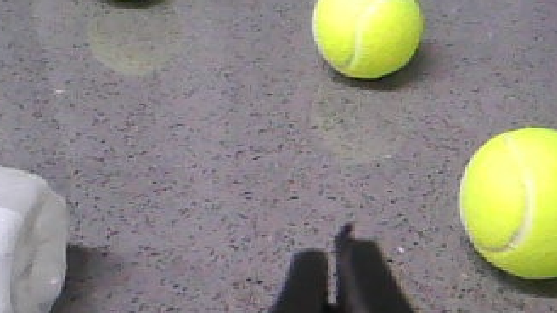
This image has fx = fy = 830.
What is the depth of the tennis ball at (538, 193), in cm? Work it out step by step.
True size: about 6.5 cm
Edge pixels: (538, 128), (538, 278)
Apparent size = 278 - 128 = 150 px
Depth = focal length * true size / apparent size = 830 * 6.5 / 150 = 36.0 cm
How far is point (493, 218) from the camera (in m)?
0.361
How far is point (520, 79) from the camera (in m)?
0.530
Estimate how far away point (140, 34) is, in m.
0.571
